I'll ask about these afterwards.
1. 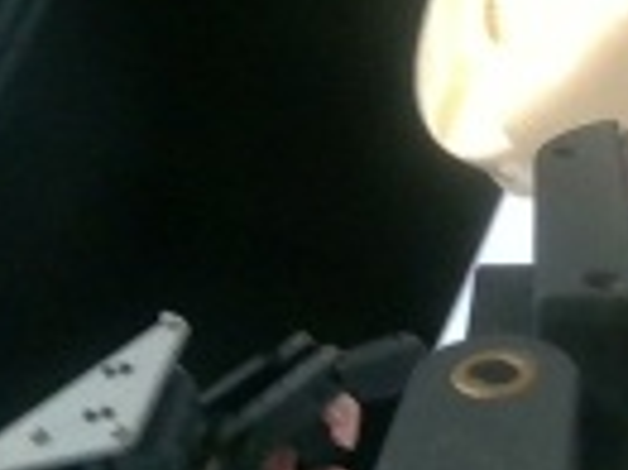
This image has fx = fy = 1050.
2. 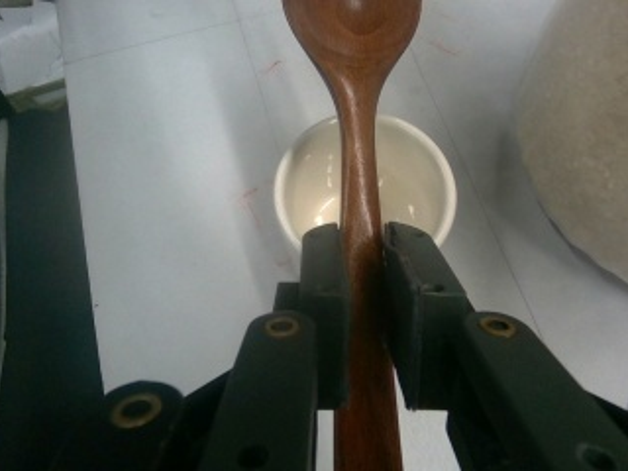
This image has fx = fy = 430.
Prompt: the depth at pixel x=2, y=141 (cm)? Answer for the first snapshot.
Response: 122 cm

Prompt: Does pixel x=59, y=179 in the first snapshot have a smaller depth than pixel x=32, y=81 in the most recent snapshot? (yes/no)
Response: no

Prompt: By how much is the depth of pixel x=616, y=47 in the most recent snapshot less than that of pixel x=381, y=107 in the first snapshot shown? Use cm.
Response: 118 cm

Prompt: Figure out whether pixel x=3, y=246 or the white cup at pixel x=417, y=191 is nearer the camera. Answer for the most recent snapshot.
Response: the white cup at pixel x=417, y=191

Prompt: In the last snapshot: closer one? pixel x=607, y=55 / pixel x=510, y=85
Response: pixel x=607, y=55

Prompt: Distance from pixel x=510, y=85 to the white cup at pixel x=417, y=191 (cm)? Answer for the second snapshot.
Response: 13 cm

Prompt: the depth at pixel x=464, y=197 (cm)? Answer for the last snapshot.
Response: 22 cm

